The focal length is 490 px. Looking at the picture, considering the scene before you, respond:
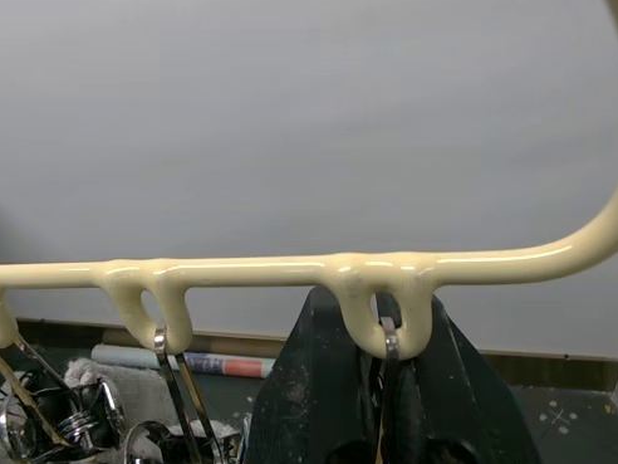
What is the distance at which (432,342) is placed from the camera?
73 millimetres

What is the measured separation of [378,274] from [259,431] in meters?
0.026

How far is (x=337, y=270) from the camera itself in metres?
0.069

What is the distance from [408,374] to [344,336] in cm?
1.1

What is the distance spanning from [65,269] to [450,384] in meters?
0.069

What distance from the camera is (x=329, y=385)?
2.58 inches

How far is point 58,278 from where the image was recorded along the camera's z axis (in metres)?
0.088

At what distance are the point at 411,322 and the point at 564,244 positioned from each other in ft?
0.076

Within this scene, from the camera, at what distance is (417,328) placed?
0.070 meters

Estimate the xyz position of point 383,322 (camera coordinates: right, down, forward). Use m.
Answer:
(0.011, 0.014, 0.074)

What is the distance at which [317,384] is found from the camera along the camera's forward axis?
66mm

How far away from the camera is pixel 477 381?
6.7 cm

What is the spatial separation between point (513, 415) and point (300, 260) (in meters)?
0.035

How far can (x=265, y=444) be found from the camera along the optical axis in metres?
0.060

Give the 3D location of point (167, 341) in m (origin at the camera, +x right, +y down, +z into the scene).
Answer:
(-0.026, 0.020, 0.089)

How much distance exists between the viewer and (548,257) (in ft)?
0.208

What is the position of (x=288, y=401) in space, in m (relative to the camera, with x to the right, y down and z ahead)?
(-0.003, 0.022, 0.064)
